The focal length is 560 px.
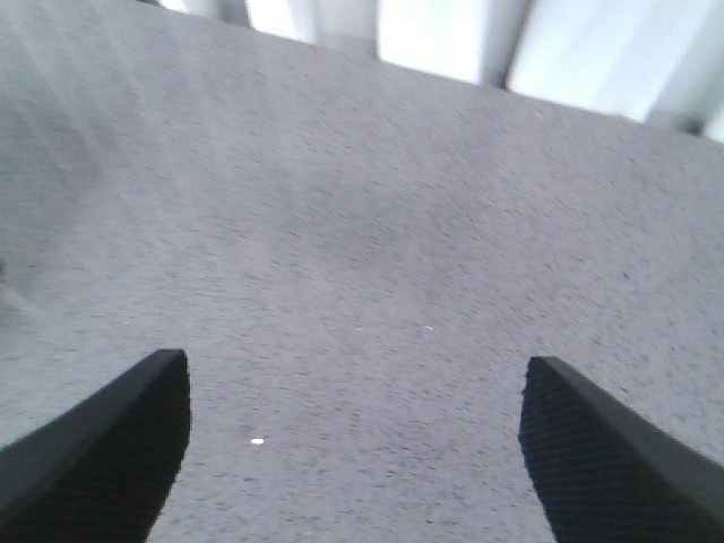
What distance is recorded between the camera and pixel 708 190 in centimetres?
49.9

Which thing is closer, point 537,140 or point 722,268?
point 722,268

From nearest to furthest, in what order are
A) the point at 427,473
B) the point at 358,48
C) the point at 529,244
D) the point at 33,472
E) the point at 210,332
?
the point at 33,472 → the point at 427,473 → the point at 210,332 → the point at 529,244 → the point at 358,48

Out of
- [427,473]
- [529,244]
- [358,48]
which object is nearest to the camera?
[427,473]

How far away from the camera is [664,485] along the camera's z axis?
7.4cm

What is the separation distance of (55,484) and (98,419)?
15 mm

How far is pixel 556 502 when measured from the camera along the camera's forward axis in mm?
104

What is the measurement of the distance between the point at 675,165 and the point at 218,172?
1.363 ft

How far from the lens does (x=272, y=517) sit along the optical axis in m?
0.39

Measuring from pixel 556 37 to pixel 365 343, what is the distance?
0.29 m

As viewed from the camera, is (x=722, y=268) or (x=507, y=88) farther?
(x=507, y=88)

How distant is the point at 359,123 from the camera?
534 mm

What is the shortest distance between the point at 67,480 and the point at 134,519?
25 millimetres

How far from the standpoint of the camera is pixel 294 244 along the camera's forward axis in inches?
18.82

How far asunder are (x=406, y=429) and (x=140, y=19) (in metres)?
0.49

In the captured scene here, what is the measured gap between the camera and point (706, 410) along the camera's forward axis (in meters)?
0.42

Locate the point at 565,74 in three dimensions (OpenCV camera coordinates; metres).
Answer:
(0.183, -0.163, 0.496)

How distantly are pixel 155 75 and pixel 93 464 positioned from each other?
550mm

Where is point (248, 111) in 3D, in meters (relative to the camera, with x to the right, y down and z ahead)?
(-0.107, -0.142, 0.541)

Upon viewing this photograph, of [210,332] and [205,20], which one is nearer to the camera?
[210,332]

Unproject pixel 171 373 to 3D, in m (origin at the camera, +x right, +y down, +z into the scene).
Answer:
(-0.036, 0.022, 0.107)

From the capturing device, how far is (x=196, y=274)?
1.528ft

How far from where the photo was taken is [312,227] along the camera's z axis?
1.591 ft
